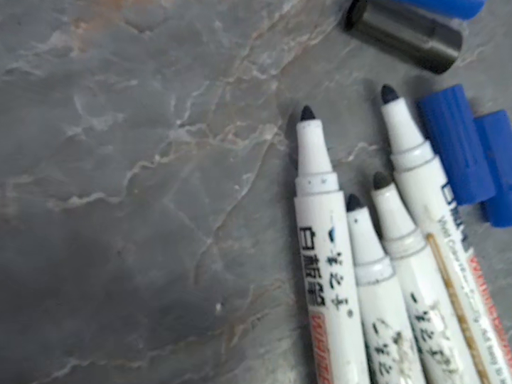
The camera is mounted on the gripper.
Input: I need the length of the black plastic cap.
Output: 36 millimeters
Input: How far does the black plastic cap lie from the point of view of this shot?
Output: 141 millimeters
